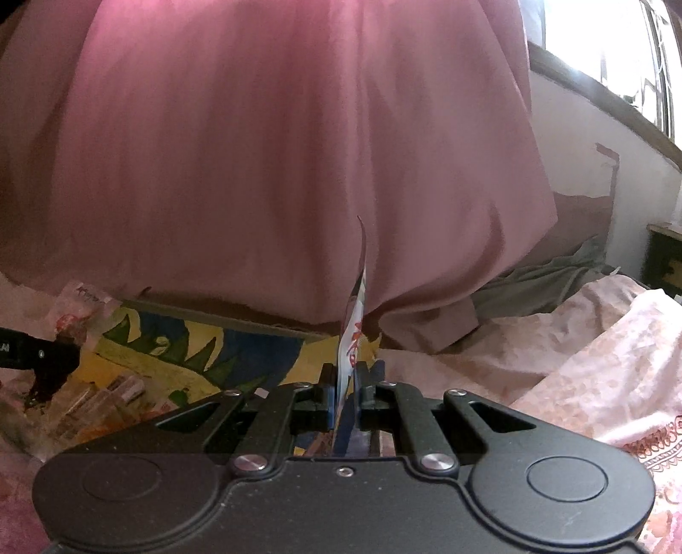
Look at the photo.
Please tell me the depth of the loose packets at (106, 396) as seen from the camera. ~20.5 cm
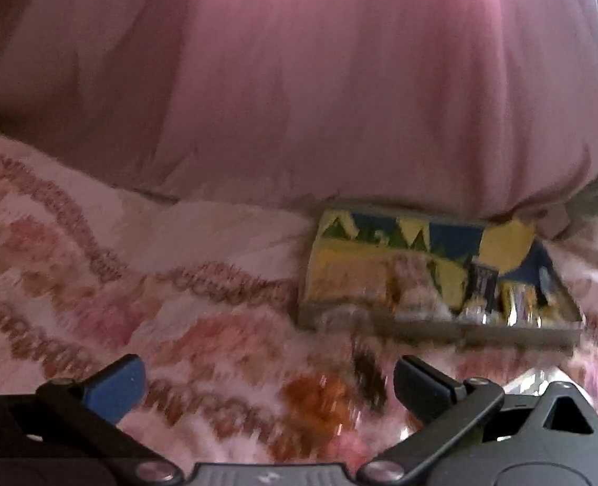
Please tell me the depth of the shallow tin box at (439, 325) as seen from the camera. ~38.7 cm
